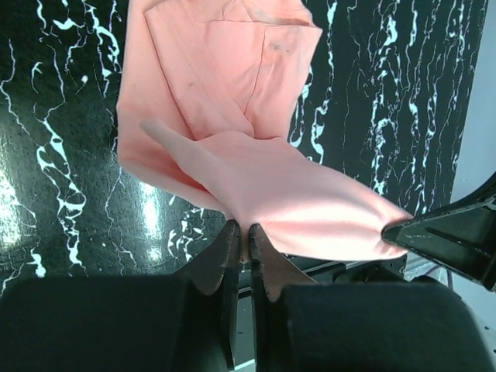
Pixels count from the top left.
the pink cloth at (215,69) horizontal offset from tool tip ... left by 3.7 cm
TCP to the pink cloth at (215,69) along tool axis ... 24.0 cm
